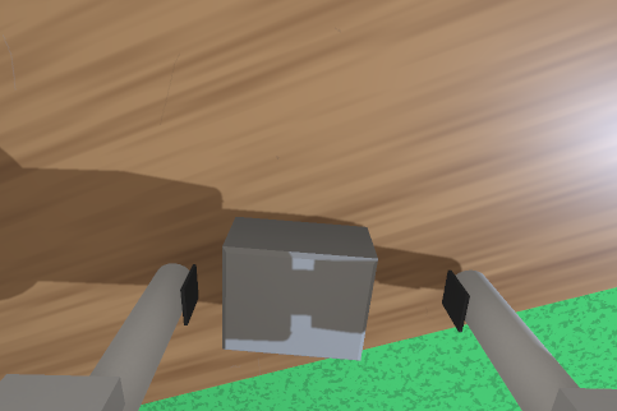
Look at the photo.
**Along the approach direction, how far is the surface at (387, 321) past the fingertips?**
0.8 centimeters

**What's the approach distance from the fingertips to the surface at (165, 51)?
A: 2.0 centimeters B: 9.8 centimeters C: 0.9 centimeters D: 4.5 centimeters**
C

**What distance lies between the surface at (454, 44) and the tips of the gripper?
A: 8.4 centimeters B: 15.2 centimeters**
A

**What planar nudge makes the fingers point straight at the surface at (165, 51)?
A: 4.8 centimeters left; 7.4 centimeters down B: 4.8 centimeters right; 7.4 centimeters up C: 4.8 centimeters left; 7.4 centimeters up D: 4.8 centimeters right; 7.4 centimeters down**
C

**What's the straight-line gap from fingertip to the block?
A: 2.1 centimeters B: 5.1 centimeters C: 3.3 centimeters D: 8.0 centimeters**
A

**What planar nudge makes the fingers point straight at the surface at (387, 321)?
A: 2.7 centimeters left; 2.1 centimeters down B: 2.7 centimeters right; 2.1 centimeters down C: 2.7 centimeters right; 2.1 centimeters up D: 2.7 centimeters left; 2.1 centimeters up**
B

